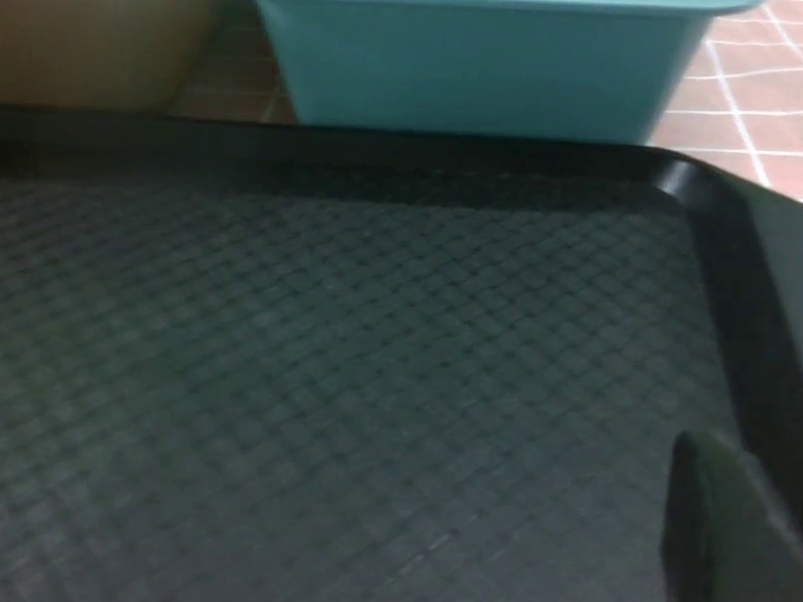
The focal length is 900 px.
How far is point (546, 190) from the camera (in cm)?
41.0
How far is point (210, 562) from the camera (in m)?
0.259
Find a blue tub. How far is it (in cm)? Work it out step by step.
Pixel: (542, 62)
Edges: (263, 15), (716, 15)
Span in pixels = 716 - 263 = 453 px
Physical span: about 18.5 cm
Depth = focal length * physical span / span in pixels = 900 * 18.5 / 453 = 36.8 cm
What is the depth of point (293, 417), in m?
0.302
